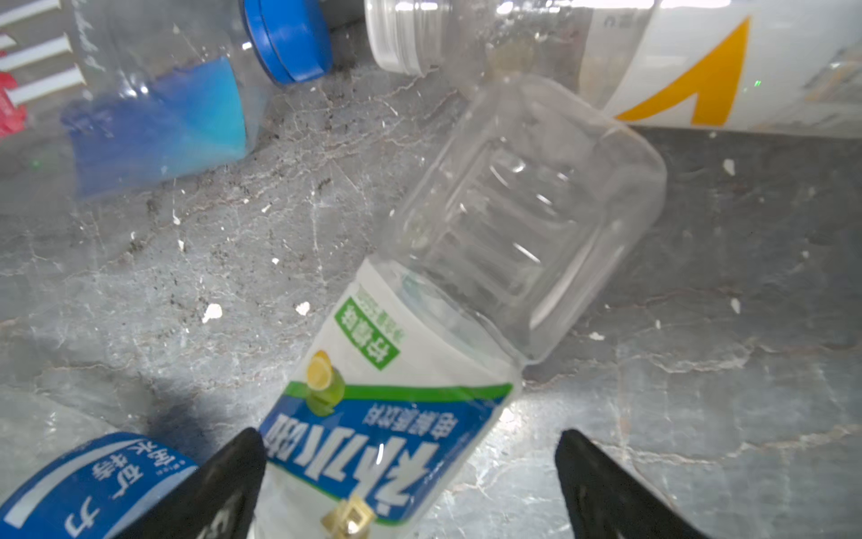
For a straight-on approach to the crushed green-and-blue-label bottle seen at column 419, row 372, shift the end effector 0.0 inches to the right and 0.9 inches up.
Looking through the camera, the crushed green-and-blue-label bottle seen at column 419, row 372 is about 3.5 inches away.
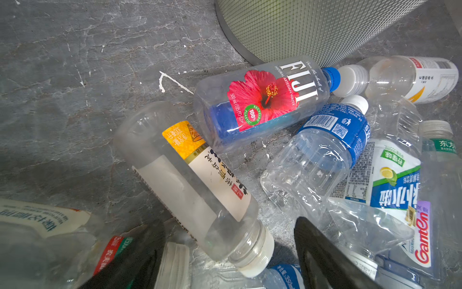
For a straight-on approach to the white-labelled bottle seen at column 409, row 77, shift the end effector 9.4 inches to the right and 2.3 inches up.
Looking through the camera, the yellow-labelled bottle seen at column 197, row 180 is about 4.7 inches away.
